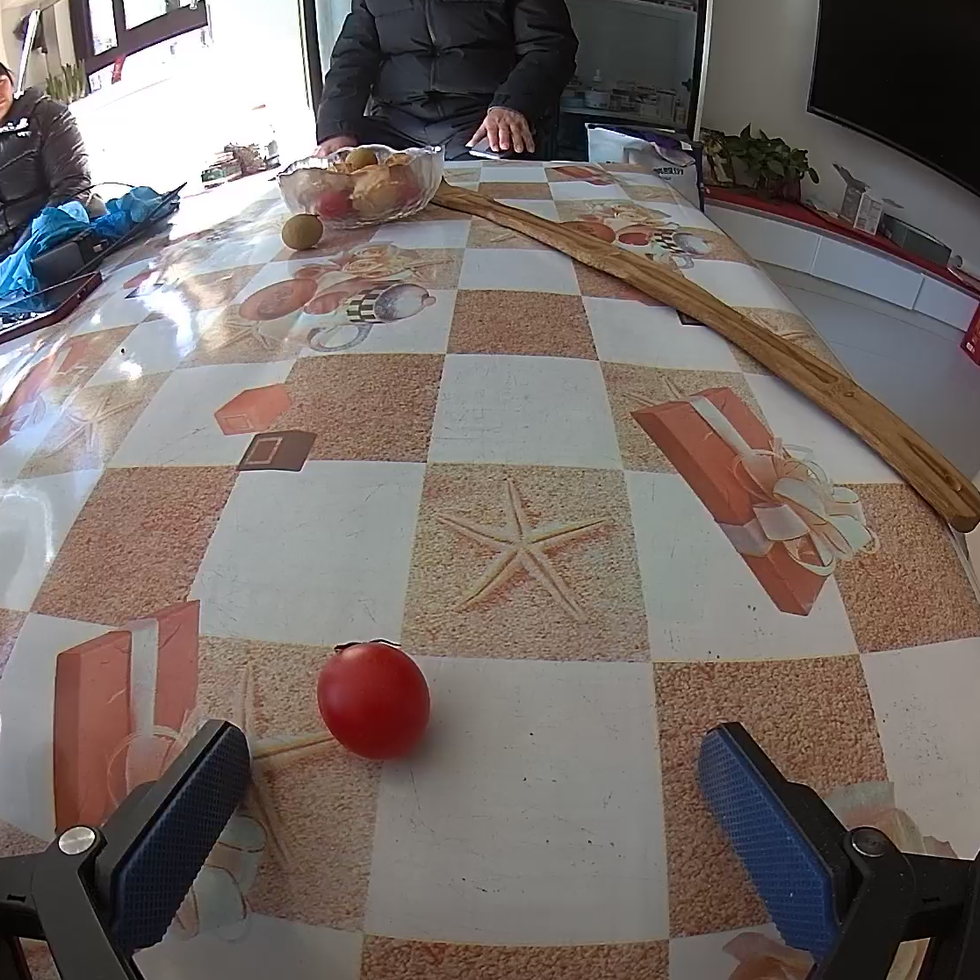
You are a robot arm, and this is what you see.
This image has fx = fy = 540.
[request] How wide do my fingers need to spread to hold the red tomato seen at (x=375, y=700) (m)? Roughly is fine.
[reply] That'd be about 0.02 m.
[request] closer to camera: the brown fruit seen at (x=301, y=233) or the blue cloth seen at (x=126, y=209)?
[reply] The brown fruit, by the look of it.
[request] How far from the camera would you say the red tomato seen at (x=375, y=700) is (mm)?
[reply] The red tomato seen at (x=375, y=700) sits about 101 mm away.
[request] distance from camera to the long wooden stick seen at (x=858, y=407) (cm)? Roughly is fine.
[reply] That's 17 cm.
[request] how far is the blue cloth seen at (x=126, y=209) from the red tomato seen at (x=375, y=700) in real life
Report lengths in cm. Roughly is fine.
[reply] Estimated: 56 cm.
